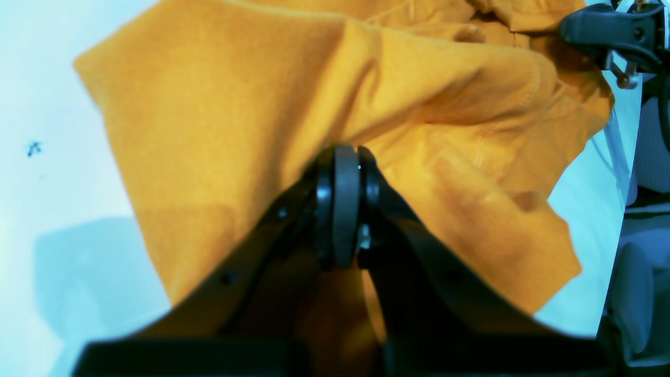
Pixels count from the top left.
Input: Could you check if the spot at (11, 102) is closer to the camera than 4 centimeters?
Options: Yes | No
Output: No
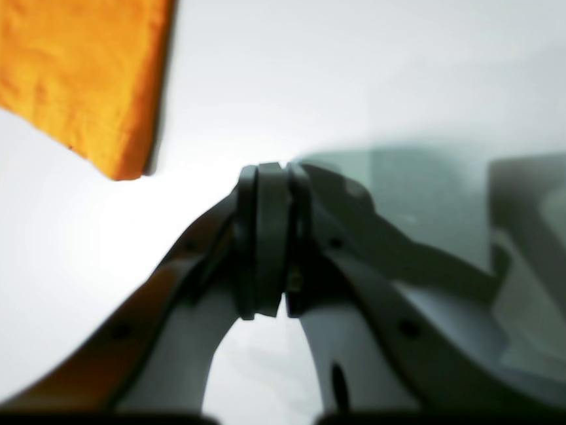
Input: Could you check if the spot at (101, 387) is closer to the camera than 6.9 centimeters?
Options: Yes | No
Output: Yes
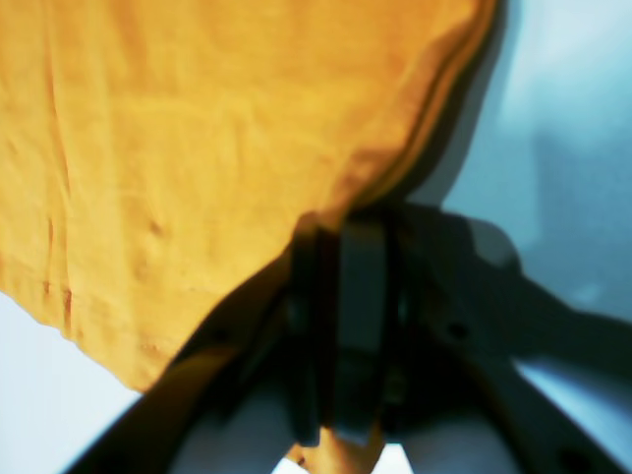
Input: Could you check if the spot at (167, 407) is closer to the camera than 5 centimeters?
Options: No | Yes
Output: No
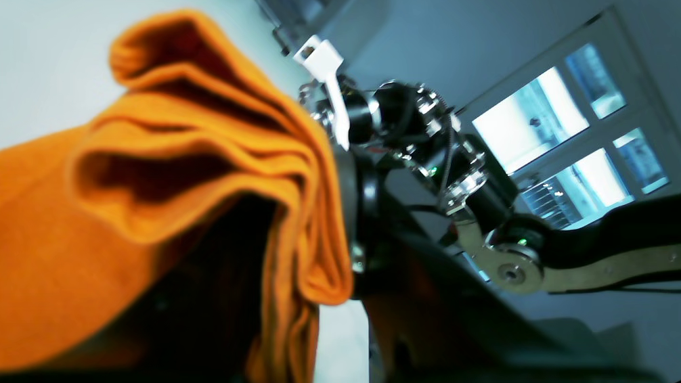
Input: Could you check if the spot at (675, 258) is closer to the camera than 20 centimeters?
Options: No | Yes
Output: No
